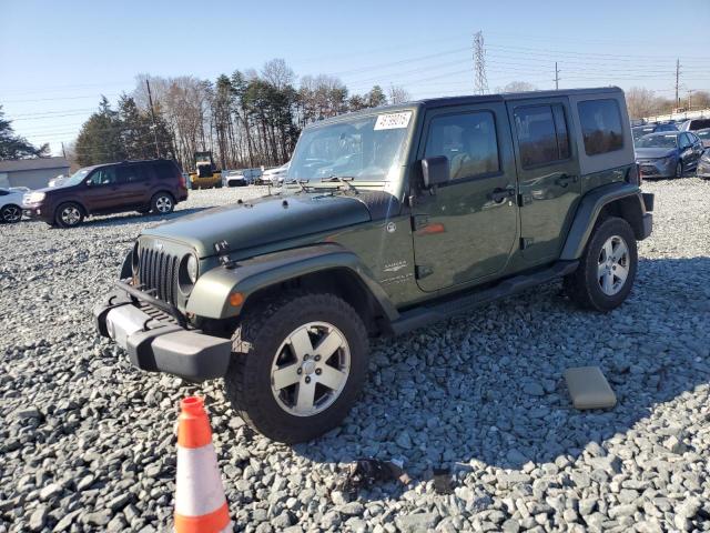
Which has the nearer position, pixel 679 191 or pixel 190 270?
pixel 190 270

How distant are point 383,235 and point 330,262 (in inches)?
22.9

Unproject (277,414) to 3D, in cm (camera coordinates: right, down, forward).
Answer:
(-44, 84, 301)

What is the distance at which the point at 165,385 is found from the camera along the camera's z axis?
4.02 meters

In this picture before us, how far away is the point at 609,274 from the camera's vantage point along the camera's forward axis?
505 centimetres

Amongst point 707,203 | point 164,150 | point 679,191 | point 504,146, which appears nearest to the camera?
point 504,146

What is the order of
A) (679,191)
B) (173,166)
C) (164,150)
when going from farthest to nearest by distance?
(164,150), (173,166), (679,191)

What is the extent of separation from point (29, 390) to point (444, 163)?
142 inches

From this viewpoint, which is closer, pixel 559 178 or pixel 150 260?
pixel 150 260

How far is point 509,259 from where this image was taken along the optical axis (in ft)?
14.5

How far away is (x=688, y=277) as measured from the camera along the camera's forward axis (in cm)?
584

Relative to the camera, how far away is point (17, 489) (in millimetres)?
2924

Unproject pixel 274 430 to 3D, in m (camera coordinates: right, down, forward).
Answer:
(-0.46, 0.94, 3.03)

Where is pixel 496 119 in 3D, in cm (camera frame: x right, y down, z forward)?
(114, -119, 428)

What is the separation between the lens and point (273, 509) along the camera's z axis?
265 centimetres

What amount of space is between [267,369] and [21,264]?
9144mm

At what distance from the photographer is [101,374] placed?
424cm

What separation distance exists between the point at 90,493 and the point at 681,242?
7979 mm

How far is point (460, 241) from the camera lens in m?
4.02

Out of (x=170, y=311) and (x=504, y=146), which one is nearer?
(x=170, y=311)

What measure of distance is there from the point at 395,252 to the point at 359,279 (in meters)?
0.40

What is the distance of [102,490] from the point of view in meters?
2.85

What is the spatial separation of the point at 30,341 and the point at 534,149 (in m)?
5.16
